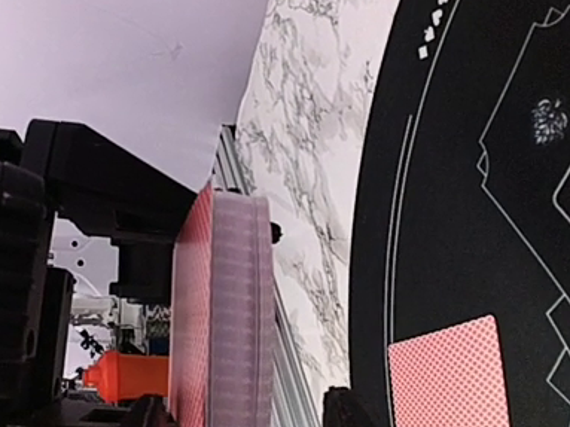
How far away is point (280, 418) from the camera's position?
1.429ft

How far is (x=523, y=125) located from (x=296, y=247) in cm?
25.7

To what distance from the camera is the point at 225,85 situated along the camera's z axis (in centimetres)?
65.6

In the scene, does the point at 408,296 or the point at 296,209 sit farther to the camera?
the point at 296,209

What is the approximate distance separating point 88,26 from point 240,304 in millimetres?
548

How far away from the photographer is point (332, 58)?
1.226 ft

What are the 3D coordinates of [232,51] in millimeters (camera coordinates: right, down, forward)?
(-64, -203, 619)

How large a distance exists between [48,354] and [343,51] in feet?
0.941

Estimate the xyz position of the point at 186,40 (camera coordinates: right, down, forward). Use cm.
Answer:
(-12.0, -21.1, 59.7)

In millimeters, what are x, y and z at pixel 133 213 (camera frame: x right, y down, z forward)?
(-48, 0, 159)

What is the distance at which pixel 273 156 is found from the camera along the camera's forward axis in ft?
1.614

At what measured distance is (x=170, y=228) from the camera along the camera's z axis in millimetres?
169

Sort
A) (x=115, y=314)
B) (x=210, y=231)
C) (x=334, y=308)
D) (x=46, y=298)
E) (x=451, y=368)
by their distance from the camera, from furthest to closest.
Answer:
(x=115, y=314) > (x=334, y=308) > (x=451, y=368) > (x=46, y=298) > (x=210, y=231)

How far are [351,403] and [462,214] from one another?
0.161m

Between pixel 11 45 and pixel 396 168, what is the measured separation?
513 mm

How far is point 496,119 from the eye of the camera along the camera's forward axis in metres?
0.210

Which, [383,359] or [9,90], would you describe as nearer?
[383,359]

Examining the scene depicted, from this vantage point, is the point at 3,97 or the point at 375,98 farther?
the point at 3,97

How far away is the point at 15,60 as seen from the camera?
56.5 centimetres

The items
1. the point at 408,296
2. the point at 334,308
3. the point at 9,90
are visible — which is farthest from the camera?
the point at 9,90

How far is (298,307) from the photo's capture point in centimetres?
41.8

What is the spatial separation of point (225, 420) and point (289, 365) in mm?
326

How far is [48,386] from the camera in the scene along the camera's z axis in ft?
0.504
